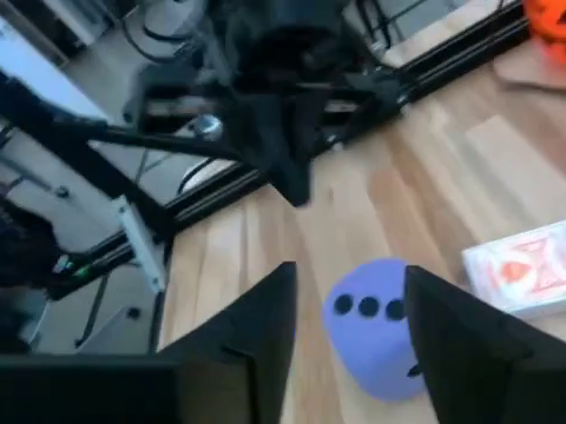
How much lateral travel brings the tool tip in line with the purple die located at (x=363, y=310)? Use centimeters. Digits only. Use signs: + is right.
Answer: 2.5
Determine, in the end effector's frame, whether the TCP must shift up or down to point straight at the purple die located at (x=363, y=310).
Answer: down
